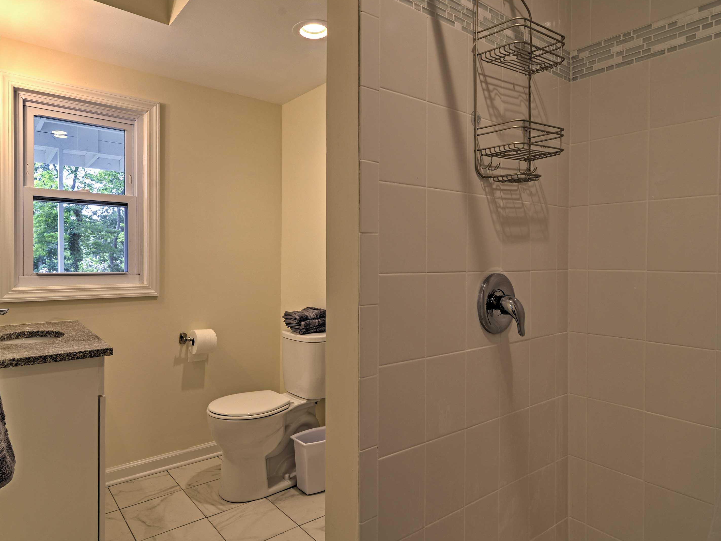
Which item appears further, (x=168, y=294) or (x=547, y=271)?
(x=168, y=294)

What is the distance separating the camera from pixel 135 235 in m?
2.59

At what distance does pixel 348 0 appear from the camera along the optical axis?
3.28 ft

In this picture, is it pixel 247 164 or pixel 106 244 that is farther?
pixel 247 164

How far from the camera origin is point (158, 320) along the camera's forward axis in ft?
8.62

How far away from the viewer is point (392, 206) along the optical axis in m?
1.06

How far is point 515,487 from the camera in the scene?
144 centimetres

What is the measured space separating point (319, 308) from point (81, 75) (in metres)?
1.82

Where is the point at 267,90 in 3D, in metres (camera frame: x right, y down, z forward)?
(-0.59, -1.14, 2.88)

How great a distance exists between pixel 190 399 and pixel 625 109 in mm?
2570

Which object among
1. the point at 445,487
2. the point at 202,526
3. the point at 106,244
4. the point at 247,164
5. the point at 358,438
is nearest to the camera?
the point at 358,438

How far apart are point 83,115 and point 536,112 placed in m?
2.28

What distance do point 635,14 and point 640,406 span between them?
3.84ft

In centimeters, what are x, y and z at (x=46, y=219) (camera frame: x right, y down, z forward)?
(-166, -27, 231)

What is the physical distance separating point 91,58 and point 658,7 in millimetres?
2492

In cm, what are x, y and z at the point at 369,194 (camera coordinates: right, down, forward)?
(2, -16, 101)

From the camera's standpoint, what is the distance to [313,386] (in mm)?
2600

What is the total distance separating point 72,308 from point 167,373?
2.13 ft

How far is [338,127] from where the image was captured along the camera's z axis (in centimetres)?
104

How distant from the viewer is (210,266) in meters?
2.85

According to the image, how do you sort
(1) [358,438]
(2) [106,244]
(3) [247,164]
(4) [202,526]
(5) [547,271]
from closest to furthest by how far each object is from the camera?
1. (1) [358,438]
2. (5) [547,271]
3. (4) [202,526]
4. (2) [106,244]
5. (3) [247,164]

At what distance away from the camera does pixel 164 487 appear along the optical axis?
247 centimetres

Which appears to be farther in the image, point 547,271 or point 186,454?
point 186,454
